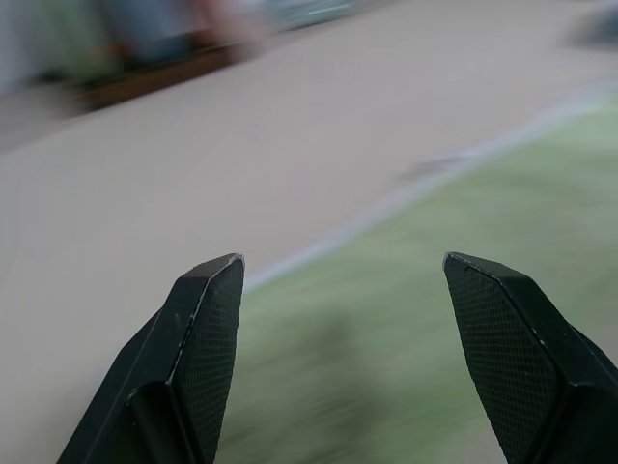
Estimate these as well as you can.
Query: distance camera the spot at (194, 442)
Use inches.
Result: About 2.5 in
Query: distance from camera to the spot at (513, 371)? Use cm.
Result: About 7.0 cm
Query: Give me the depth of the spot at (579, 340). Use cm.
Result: About 6.3 cm
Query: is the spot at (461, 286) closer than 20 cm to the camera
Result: Yes
